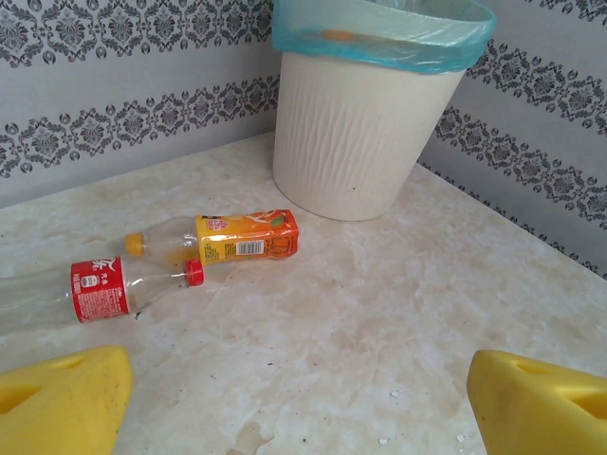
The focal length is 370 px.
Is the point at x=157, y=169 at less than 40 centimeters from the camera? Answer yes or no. No
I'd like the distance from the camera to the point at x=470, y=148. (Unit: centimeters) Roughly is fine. Seen from the camera, the point at x=470, y=148 lies at a depth of 74 centimeters.
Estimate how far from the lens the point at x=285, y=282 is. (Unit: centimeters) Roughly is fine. Measured from the camera, the point at x=285, y=282 is 48 centimeters away.
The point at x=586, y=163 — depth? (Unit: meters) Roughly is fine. From where the picture was taken, the point at x=586, y=163 is about 0.62 meters away.
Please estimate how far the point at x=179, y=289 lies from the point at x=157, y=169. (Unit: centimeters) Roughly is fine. The point at x=179, y=289 and the point at x=157, y=169 sit about 25 centimeters from each other.
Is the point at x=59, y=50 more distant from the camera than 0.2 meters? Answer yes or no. Yes
